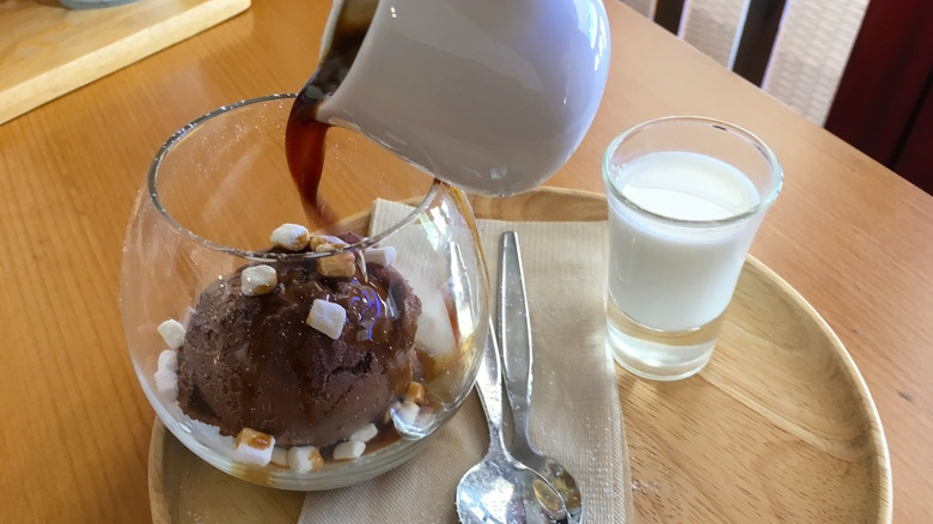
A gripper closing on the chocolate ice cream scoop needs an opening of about 55 mm.
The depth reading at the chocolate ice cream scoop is 272 mm.
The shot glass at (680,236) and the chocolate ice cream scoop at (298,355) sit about 102 mm from each other.
